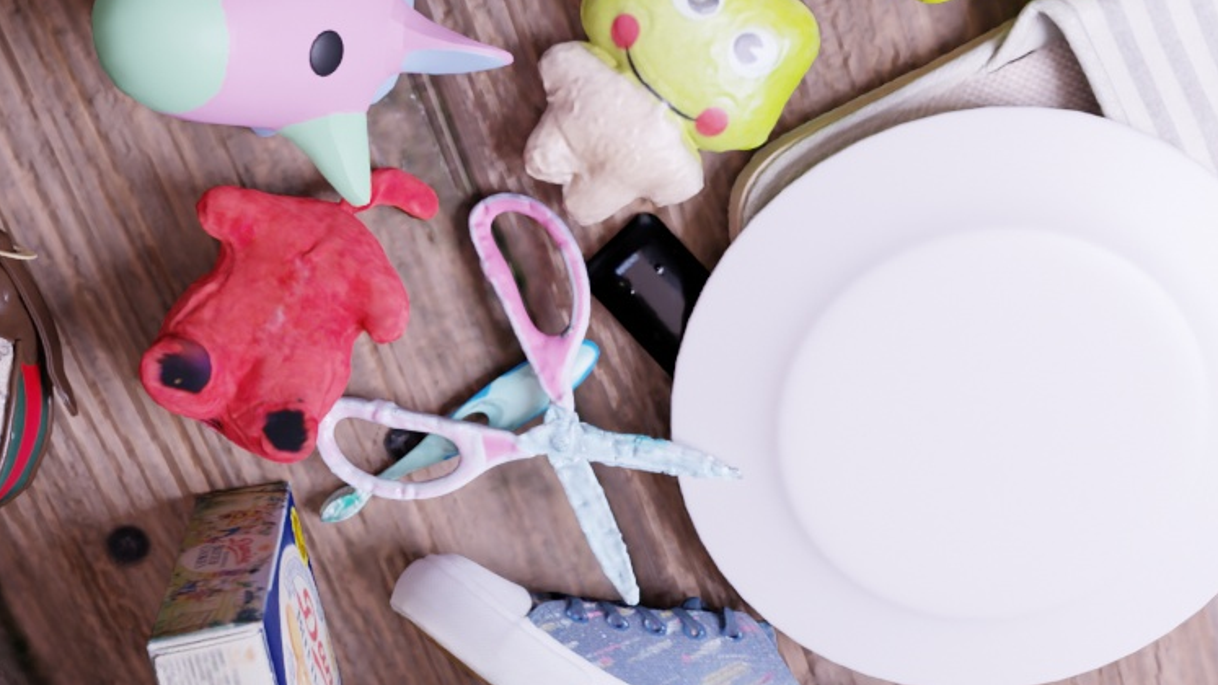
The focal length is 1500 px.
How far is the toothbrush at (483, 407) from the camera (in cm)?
60.9
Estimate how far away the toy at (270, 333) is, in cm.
57.4
